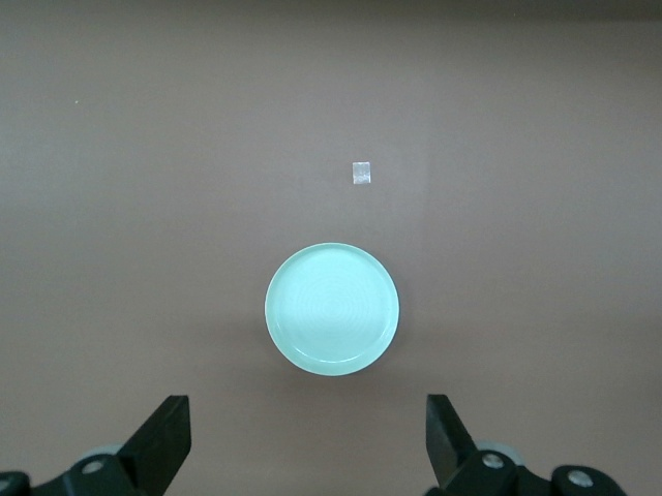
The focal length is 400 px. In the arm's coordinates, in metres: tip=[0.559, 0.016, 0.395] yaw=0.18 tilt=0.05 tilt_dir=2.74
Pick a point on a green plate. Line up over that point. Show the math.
Green plate: pixel (331, 309)
Spot straight below the gripper: (340, 279)
Gap right in the image ≈ -0.014 m
Gap up in the image ≈ -0.042 m
Image right, in the arm's axes = (cos(yaw), sin(yaw)) = (cos(0.18), sin(0.18)) = (0.984, 0.179)
Image up, in the arm's axes = (-sin(yaw), cos(yaw)) = (-0.179, 0.984)
Move = gap right * image right + gap up * image up = -0.014 * (0.984, 0.179) + (-0.042) * (-0.179, 0.984) = (-0.006, -0.044) m
Goal = tip + move = (0.559, 0.016) + (-0.006, -0.044) = (0.553, -0.028) m
Distance to move = sqrt((-0.006)^2 + (-0.044)^2) = 0.044 m
Already lined up (within 0.02 m)? 0.044 >= 0.02, so no
